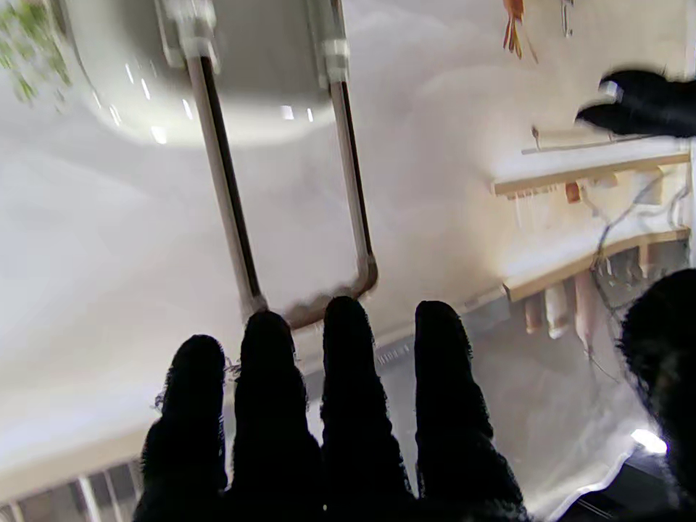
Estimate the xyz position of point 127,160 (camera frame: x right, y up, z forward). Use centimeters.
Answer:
(-23.2, 10.6, 40.4)

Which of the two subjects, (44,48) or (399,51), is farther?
(399,51)

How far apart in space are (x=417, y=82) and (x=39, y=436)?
0.637 meters

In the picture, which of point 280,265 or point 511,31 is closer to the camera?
point 280,265

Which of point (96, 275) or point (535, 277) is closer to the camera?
point (96, 275)

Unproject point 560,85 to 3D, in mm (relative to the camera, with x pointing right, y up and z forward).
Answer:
(384, 318, 747)

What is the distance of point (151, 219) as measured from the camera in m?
0.416

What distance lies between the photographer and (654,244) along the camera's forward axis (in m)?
0.960

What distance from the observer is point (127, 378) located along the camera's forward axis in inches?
15.57

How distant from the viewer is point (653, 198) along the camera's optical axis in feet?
3.078

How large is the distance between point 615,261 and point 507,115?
446 millimetres

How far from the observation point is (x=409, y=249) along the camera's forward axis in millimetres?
605

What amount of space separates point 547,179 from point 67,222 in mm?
755

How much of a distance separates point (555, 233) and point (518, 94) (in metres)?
0.268

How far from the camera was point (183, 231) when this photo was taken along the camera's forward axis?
43.0 centimetres

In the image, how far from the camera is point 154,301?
1.346 feet

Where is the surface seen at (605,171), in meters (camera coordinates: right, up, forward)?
(0.527, 0.184, 0.846)

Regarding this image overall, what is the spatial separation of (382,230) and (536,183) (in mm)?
341

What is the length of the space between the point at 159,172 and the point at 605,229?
867mm

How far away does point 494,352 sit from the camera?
69.5 centimetres

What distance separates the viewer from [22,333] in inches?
14.24
